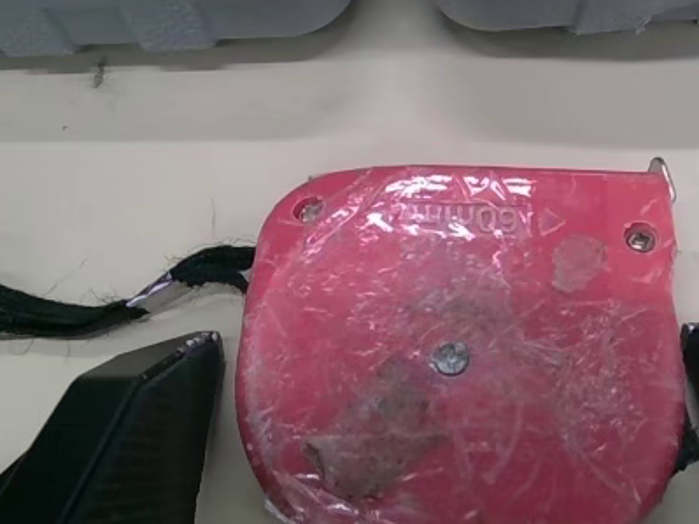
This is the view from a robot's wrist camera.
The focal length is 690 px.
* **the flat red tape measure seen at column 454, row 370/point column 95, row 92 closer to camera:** flat red tape measure seen at column 454, row 370
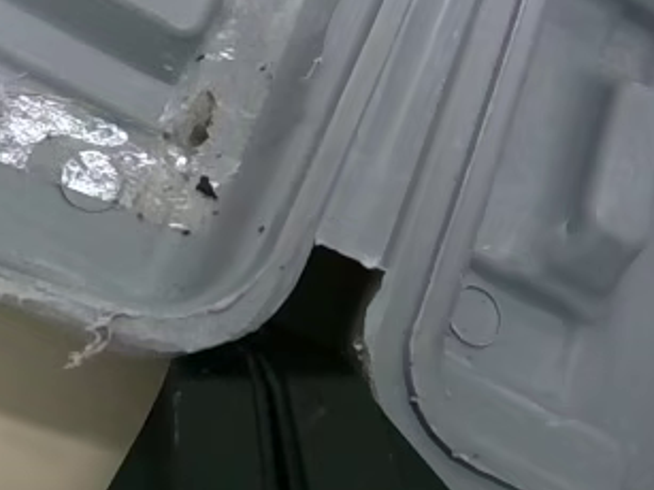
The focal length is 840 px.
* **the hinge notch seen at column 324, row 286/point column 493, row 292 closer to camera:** hinge notch seen at column 324, row 286
